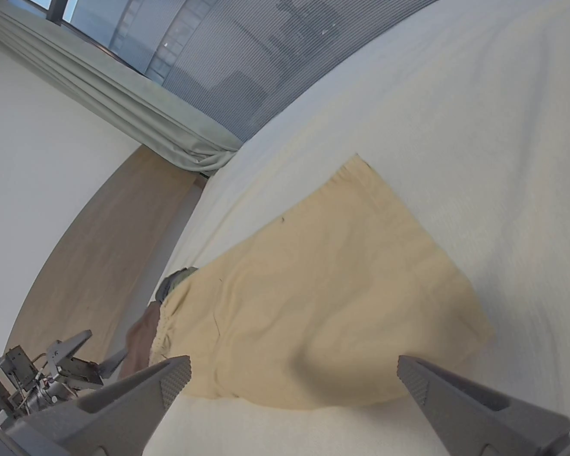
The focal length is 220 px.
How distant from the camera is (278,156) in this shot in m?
0.563

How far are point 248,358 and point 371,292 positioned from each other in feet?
0.426

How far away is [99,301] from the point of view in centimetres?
72.6

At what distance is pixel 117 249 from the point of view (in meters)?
0.863

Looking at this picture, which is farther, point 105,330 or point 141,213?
point 141,213

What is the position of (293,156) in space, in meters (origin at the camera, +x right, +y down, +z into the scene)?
(0.018, -0.158, 0.486)

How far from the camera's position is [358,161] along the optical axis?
0.260 metres

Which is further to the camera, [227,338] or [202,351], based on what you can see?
[202,351]

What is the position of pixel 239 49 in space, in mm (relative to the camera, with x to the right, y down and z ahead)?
(-227, -880, 936)

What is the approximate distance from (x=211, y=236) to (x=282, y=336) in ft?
1.562

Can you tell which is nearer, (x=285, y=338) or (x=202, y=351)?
(x=285, y=338)

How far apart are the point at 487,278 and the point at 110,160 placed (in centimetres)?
145.7

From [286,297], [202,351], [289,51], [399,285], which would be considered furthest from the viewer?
[289,51]

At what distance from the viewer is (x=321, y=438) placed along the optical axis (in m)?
0.124

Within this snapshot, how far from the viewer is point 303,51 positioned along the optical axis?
918mm

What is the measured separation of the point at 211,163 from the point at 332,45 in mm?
871

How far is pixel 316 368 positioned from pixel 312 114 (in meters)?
0.617

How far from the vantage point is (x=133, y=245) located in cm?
91.9

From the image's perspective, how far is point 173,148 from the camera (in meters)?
1.130

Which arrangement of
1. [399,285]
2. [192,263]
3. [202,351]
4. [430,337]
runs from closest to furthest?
1. [430,337]
2. [399,285]
3. [202,351]
4. [192,263]

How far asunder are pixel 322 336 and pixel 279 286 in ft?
0.288

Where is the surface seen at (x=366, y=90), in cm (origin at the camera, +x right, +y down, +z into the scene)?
(16.7, -29.1, 41.5)

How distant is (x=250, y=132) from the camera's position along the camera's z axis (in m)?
1.253
